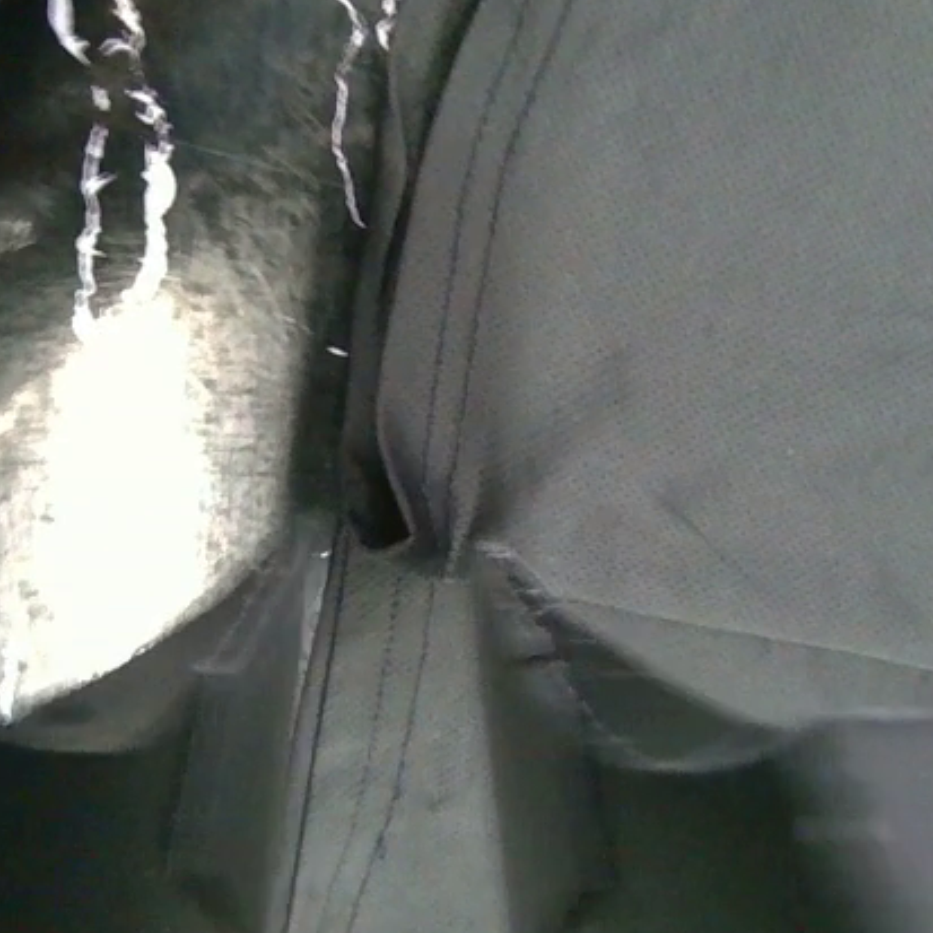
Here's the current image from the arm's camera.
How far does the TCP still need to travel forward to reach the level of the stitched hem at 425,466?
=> About 0.020 meters
